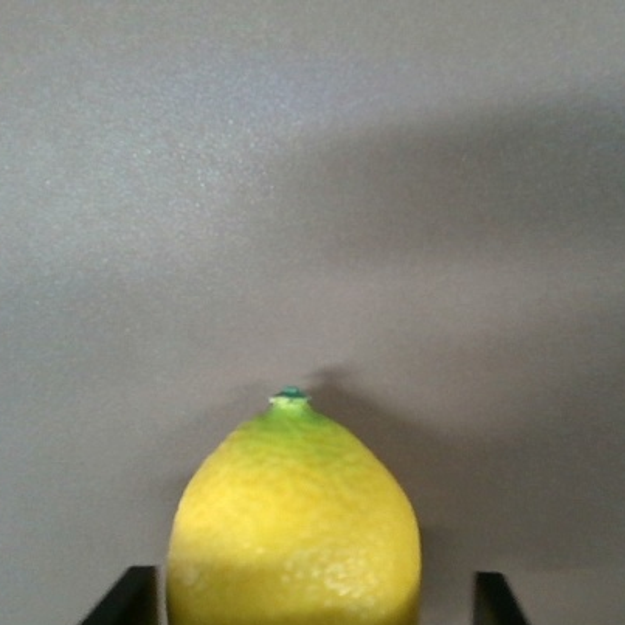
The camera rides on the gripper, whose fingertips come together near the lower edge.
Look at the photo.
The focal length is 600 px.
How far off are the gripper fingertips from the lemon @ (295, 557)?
54 mm

